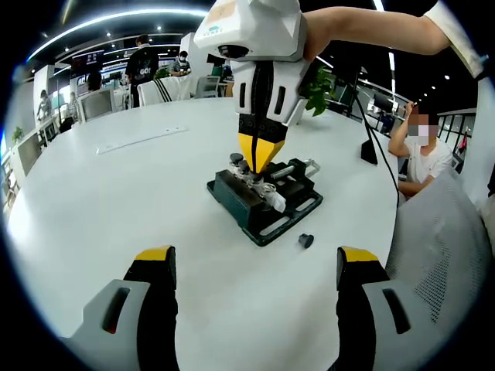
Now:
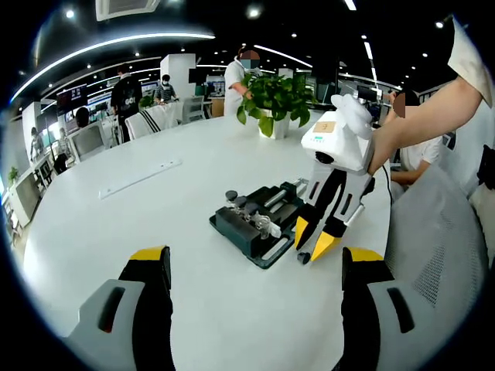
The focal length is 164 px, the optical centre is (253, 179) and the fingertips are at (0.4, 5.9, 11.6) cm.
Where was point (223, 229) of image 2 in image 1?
[220, 195]
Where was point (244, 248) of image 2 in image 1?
[241, 218]
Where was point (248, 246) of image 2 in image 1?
[246, 215]
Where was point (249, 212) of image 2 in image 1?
[253, 177]
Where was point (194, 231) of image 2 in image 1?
[190, 195]
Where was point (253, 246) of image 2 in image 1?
[252, 216]
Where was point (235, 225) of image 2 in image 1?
[236, 189]
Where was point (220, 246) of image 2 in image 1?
[216, 214]
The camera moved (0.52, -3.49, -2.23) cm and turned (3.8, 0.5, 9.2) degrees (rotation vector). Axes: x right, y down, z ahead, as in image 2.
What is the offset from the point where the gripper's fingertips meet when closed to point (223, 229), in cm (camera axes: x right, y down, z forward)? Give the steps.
Same point in image 1: (220, 195)
Lens distortion: too large to triangulate
Estimated depth ~ 24.5 cm
Right of the camera ~ -4.7 cm
Down from the camera ~ 7.9 cm
Offset = (right, down, depth) - fingertips = (-4.7, 7.9, 24.5) - (0.4, 5.9, 11.6) = (-5.1, 2.0, 12.9) cm
Would the fingertips close on that exact spot? no
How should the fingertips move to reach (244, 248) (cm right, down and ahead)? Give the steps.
Same point in image 1: (241, 218)
Lens distortion: too large to triangulate
Estimated depth ~ 21.5 cm
Right of the camera ~ -1.2 cm
Down from the camera ~ 9.6 cm
Offset = (right, down, depth) - fingertips = (-1.2, 9.6, 21.5) - (0.4, 5.9, 11.6) = (-1.6, 3.7, 9.9) cm
Would the fingertips close on that exact spot? no
